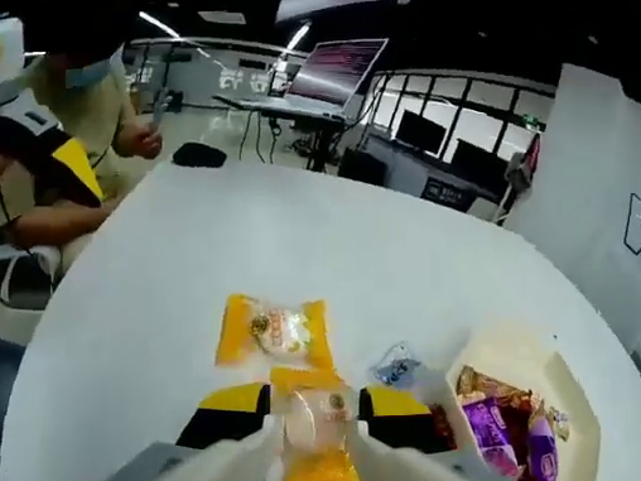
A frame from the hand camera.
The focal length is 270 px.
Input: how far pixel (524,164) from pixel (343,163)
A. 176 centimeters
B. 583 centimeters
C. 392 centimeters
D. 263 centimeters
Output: A
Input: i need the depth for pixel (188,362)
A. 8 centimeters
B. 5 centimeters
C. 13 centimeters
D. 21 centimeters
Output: C
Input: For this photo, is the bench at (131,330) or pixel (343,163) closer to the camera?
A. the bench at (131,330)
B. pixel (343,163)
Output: A
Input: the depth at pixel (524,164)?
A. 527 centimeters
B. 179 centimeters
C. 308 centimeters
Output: B
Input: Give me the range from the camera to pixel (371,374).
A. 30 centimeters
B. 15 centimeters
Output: B
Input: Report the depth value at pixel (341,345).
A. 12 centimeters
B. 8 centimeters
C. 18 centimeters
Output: C
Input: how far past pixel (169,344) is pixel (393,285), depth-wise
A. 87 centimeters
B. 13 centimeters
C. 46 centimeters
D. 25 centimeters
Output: B
